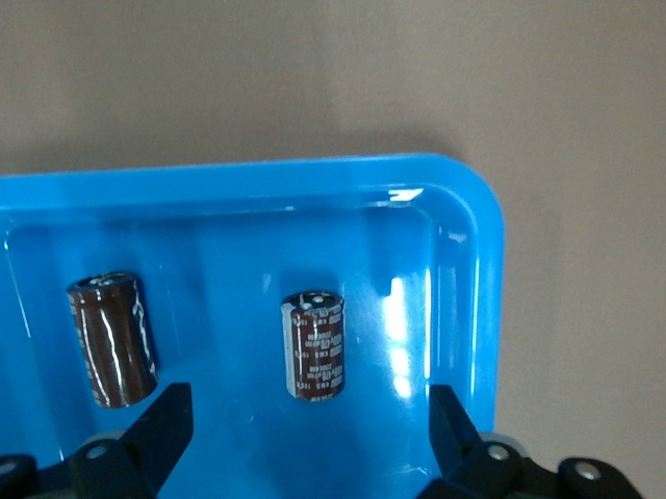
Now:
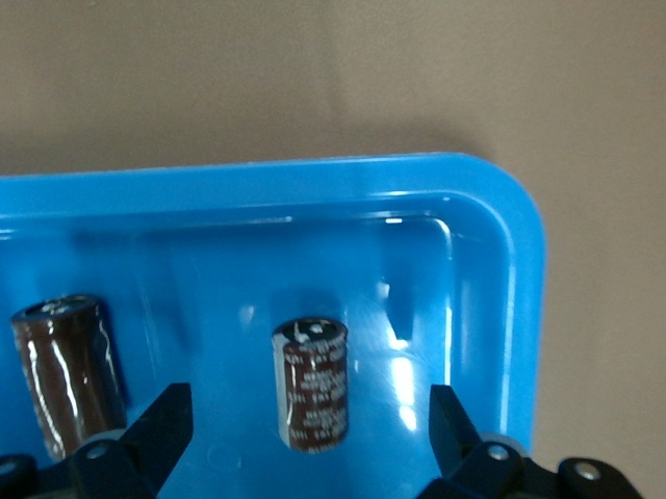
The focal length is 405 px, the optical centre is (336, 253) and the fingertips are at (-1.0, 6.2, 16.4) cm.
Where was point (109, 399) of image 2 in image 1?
[144, 360]
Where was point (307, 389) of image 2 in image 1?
[310, 347]
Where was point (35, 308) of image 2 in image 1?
[85, 281]
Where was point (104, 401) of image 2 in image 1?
[140, 361]
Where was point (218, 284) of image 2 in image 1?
[234, 261]
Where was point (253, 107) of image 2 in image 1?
[266, 115]
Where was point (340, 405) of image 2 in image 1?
[338, 362]
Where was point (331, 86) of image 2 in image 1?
[330, 97]
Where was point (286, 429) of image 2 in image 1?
[293, 382]
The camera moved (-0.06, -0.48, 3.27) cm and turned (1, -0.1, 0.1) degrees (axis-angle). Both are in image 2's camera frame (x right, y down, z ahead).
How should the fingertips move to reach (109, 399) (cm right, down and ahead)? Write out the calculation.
Match in image 1: (144, 360)
Lens distortion: small
Without the rotation = (144, 360) rotated by (-1, 0.1, -0.1) degrees = (144, 368)
Parallax in x = 144 - 109 = 35 px
Pixels from centre = 144 - 336 = -192 px
Depth = (focal length * move right - pixels from centre * move ahead) / parallax = (405 * (-0.06) - (-192) * 3.27) / 35 = (-24.3 - (-627.84)) / 35 = 603.54 / 35 = 17.2 cm
Right of the camera = (x - centre x) * depth / focal length = (109 - 336) * 17.2 / 405 = -9.6 cm
Down from the camera = (y - centre y) * depth / focal length = (399 - 253) * 17.2 / 405 = 6.2 cm
From the fingertips = (right, down, depth) - fingertips = (-9.6, 6.2, 17.2) - (-1.0, 6.2, 16.4) = (-8.6, 0.0, 0.8) cm
Would closing now pinch that exact spot? no
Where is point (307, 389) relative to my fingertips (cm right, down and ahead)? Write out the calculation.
Match in image 1: (310, 347)
Lens distortion: small
Without the rotation = (310, 347) rotated by (-1, 0.1, -0.1) degrees = (311, 355)
Parallax in y = 355 - 389 = -34 px
Pixels from centre = 355 - 253 = 102 px
Depth = (focal length * move down - pixels from centre * move ahead) / parallax = (405 * (-0.48) - 102 * 3.27) / (-34) = (-194.4 - 333.54) / (-34) = -527.94 / (-34) = 15.5 cm
Right of the camera = (x - centre x) * depth / focal length = (307 - 336) * 15.5 / 405 = -1.1 cm
Down from the camera = (y - centre y) * depth / focal length = (389 - 253) * 15.5 / 405 = 5.2 cm
From the fingertips = (right, down, depth) - fingertips = (-1.1, 5.2, 15.5) - (-1.0, 6.2, 16.4) = (-0.1, -1.0, -0.9) cm
Would closing now pinch that exact spot? maybe
